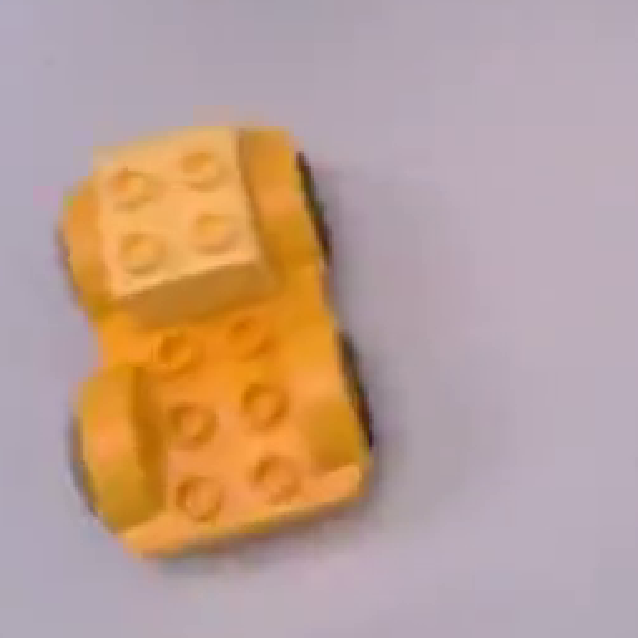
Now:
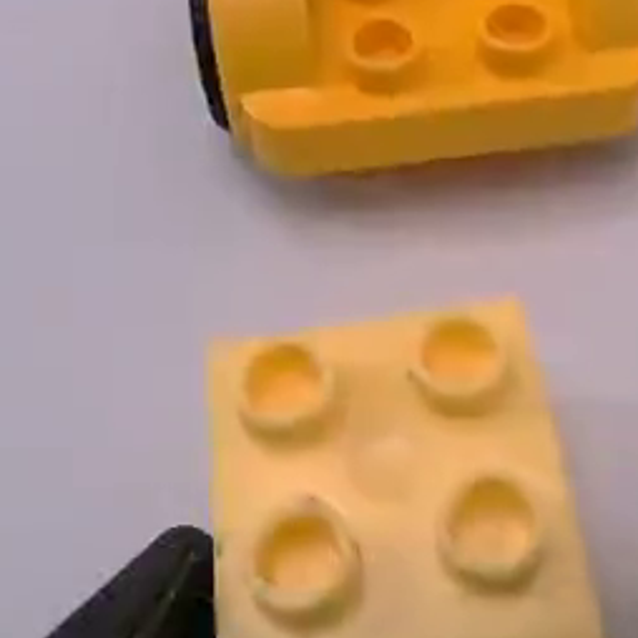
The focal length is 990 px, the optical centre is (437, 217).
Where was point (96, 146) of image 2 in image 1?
[38, 521]
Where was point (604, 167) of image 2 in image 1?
[350, 505]
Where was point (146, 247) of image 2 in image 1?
[79, 596]
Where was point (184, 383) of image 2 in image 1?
out of view
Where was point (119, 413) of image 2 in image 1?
out of view
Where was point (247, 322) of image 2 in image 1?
out of view
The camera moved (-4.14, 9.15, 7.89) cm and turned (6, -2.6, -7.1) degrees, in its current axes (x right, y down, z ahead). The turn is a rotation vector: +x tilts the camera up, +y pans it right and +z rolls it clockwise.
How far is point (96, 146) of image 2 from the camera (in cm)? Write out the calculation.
Match in image 1: (38, 521)
Lens distortion: small
Without the rotation = (38, 521) rotated by (-6, 2.6, 7.1) degrees = (35, 581)
Shift in y = 581 - 146 = 435 px
Pixels from centre = 581 - 217 = 364 px
Depth = (focal length * move down - pixels from centre * move ahead) / shift = (990 * 9.15 - 364 * 7.89) / 435 = (9058.5 - 2871.96) / 435 = 6186.54 / 435 = 14.2 cm
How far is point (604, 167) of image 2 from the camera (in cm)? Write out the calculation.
Match in image 1: (350, 505)
Lens distortion: small
Without the rotation = (350, 505) rotated by (-6, 2.6, 7.1) degrees = (350, 609)
Shift in y = 609 - 167 = 442 px
Pixels from centre = 609 - 217 = 392 px
Depth = (focal length * move down - pixels from centre * move ahead) / shift = (990 * 9.15 - 392 * 7.89) / 442 = (9058.5 - 3092.88) / 442 = 5965.62 / 442 = 13.5 cm
